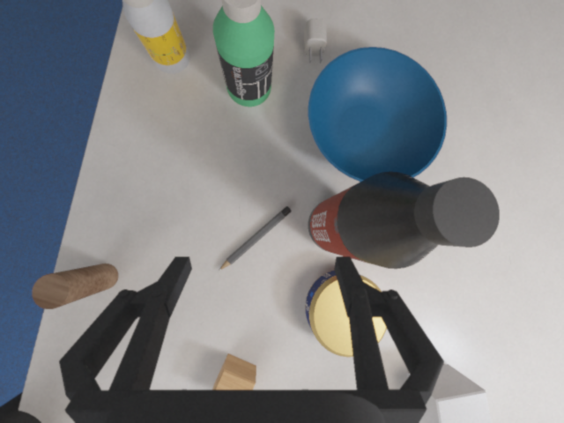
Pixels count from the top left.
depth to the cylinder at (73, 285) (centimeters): 21
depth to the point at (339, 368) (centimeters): 29
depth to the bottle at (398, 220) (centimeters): 13
